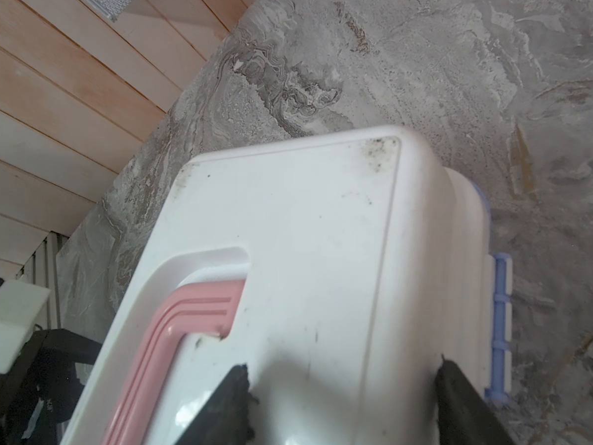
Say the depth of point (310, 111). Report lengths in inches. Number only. 13.5
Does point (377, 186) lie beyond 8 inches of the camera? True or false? false
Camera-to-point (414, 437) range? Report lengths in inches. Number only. 3.2
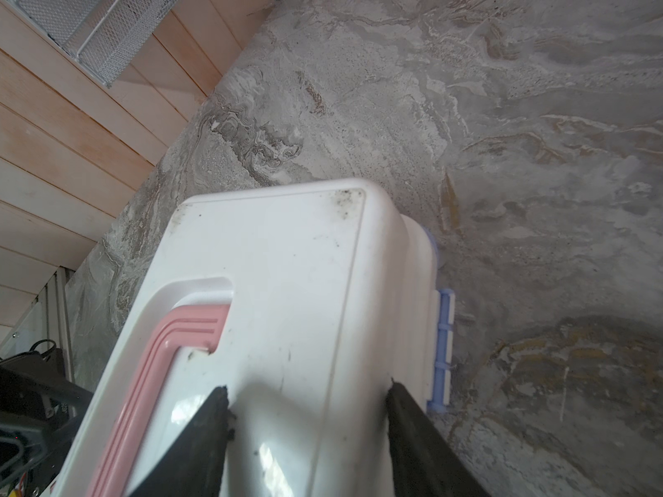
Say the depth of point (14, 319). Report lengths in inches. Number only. 20.1
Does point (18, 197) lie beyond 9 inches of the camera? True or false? true
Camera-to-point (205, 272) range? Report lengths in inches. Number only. 4.9
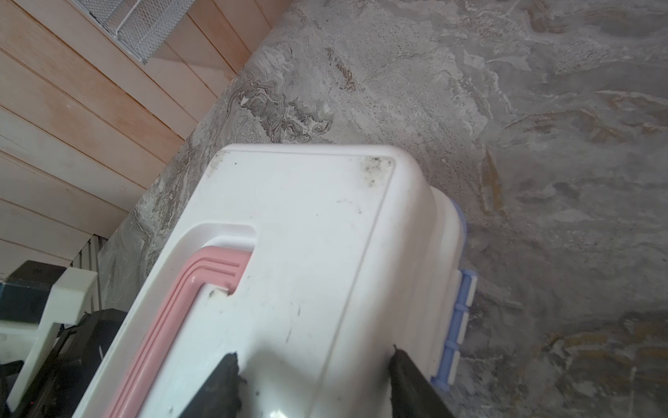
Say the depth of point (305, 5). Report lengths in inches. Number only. 20.4
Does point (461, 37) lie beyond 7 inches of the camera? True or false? true
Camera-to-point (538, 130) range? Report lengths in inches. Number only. 8.5
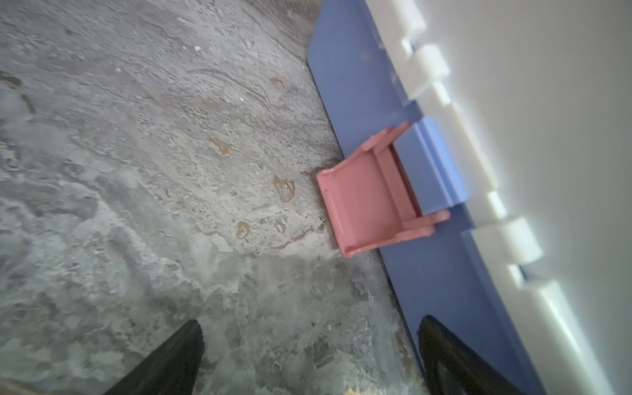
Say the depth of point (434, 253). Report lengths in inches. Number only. 4.1
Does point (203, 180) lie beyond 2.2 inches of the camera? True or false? true
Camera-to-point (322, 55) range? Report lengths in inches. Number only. 5.9
